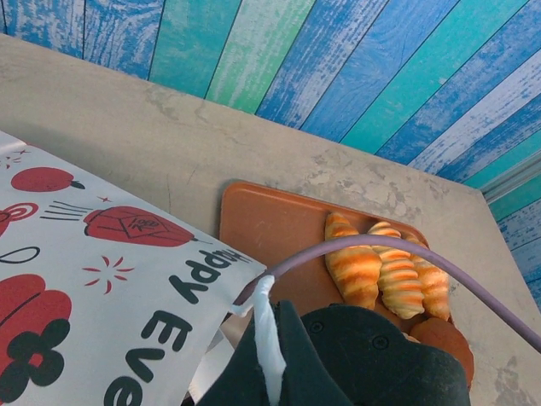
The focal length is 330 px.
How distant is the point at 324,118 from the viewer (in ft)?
2.080

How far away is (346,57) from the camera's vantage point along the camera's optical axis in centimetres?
53.6

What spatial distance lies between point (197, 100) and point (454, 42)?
42.2cm

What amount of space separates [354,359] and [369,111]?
1.894 feet

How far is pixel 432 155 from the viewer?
2.427 feet

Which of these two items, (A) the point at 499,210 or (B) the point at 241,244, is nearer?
(B) the point at 241,244

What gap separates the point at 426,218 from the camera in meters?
0.650

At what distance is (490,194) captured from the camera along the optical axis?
83.5 centimetres

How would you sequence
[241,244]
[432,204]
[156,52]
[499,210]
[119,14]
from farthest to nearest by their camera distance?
1. [499,210]
2. [432,204]
3. [156,52]
4. [119,14]
5. [241,244]

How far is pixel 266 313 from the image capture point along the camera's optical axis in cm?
8.1

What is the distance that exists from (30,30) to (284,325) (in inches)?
22.88

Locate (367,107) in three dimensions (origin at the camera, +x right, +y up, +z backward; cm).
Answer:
(18.1, 17.9, -61.9)

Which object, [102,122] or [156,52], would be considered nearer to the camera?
[102,122]

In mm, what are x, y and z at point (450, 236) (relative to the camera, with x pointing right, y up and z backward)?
(356, -67, -653)

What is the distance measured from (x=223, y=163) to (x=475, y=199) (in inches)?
24.90

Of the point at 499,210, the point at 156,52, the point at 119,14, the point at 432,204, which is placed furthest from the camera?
the point at 499,210

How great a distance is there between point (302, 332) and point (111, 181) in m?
0.387

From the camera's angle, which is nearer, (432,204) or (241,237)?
(241,237)

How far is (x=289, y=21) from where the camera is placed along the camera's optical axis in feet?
1.586

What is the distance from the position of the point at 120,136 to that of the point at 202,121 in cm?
13.0

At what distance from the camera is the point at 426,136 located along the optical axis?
689mm

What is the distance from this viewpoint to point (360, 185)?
2.015ft

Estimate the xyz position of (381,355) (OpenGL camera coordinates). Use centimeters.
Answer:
(4.0, -5.5, -12.0)
